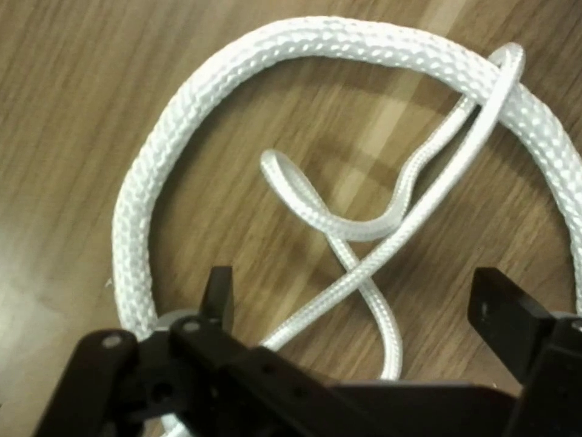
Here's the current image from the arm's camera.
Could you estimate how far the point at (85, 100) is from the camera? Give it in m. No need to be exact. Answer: 0.18 metres
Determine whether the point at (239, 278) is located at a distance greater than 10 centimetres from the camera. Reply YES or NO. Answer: YES
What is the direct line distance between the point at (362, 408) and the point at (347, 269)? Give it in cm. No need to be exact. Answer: 10 centimetres
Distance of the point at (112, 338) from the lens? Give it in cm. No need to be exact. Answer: 10 centimetres
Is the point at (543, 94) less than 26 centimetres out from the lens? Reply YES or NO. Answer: YES
